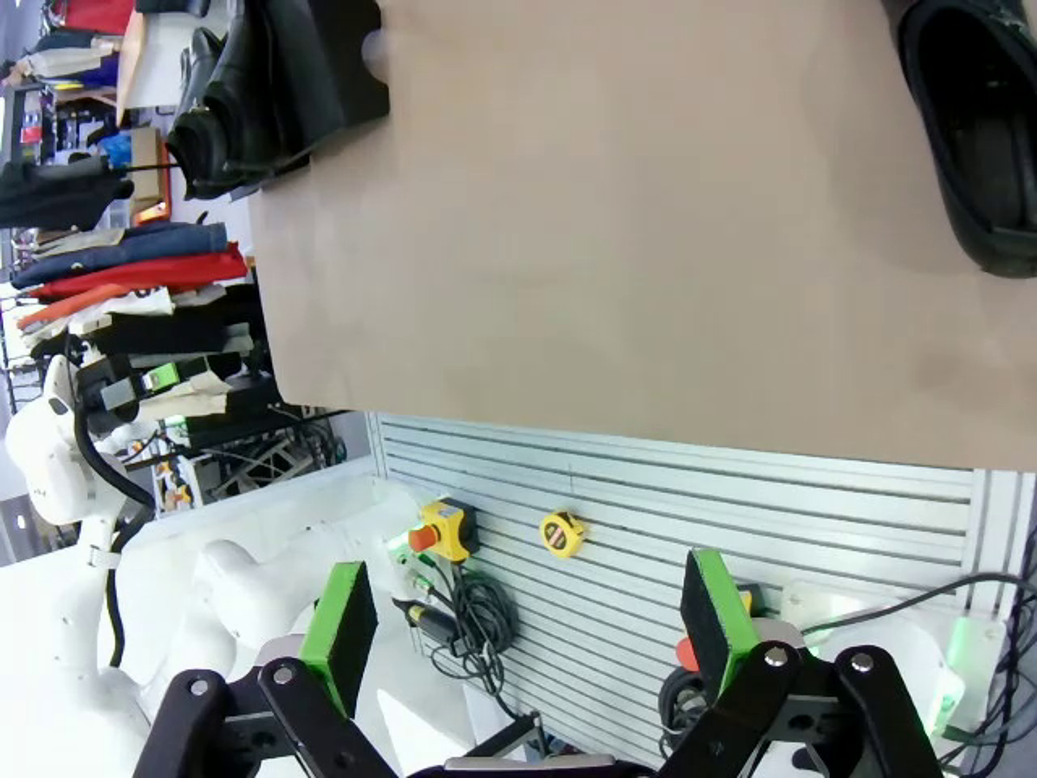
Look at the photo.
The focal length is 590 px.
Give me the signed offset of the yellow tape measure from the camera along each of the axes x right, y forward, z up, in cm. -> (5.2, 75.5, -16.8)
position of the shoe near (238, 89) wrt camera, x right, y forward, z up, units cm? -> (-34.5, 59.5, 37.9)
